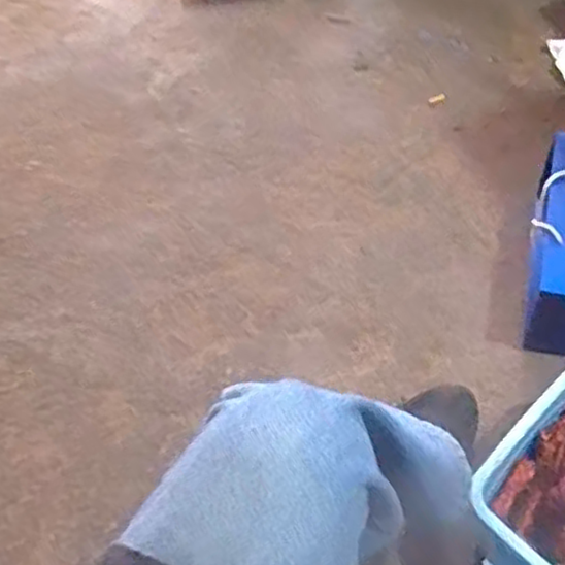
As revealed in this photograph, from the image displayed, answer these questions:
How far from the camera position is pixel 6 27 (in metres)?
1.513

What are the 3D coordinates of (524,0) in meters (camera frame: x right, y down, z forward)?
(0.497, -0.580, 1.474)

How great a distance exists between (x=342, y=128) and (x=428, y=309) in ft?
1.320

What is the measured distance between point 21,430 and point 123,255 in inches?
12.11

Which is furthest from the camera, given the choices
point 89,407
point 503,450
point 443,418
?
point 89,407

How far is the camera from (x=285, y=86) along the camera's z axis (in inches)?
54.02

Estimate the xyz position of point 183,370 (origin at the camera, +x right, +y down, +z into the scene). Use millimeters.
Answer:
(-135, 122, 1034)

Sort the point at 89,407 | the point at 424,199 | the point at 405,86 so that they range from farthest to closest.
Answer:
the point at 405,86, the point at 424,199, the point at 89,407

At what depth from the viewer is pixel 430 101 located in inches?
53.23

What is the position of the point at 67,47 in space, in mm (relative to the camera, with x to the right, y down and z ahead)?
(-407, -449, 1459)

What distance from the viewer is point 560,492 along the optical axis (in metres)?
0.752

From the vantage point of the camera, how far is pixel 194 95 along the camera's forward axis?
1.363 meters

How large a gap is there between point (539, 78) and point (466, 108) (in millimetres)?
165

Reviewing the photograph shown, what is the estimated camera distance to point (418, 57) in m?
1.424

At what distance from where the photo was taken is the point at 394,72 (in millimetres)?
1405

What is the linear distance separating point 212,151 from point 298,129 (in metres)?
0.154

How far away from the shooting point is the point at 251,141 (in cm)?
129.9

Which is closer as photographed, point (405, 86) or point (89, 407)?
point (89, 407)

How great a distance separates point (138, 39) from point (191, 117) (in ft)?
0.761

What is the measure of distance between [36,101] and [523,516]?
109.1cm

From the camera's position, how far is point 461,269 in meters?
1.105

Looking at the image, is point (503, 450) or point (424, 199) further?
point (424, 199)
